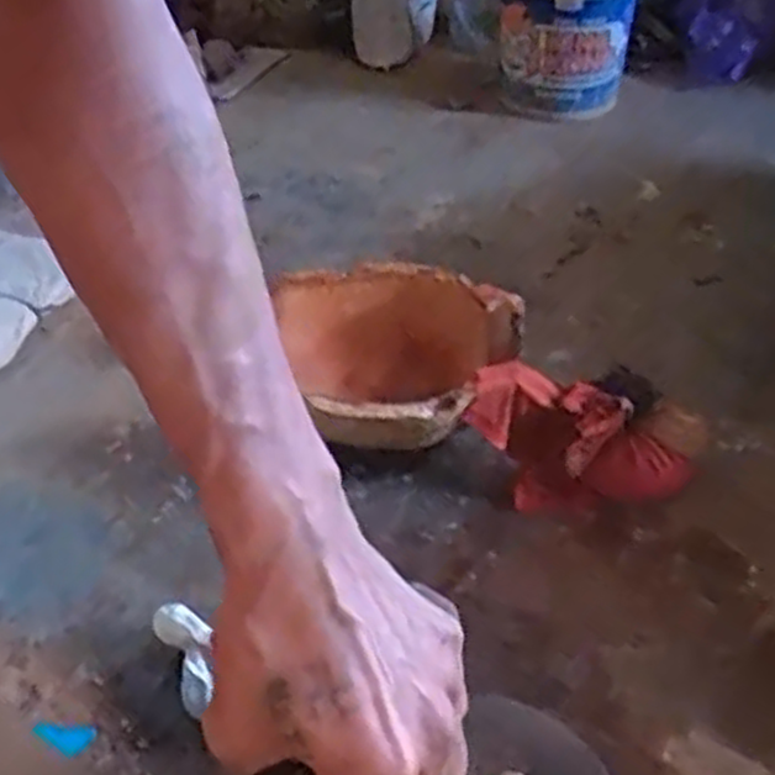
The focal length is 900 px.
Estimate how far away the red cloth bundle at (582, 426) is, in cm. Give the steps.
Endpoints: (463, 419), (700, 435)
Real size: about 28.1 cm
Size in the image = sqrt((700 - 463)^2 + (435 - 419)^2) = 238 px
Depth = focal length * real size / size in the image = 900 * 28.1 / 238 = 106.3 cm
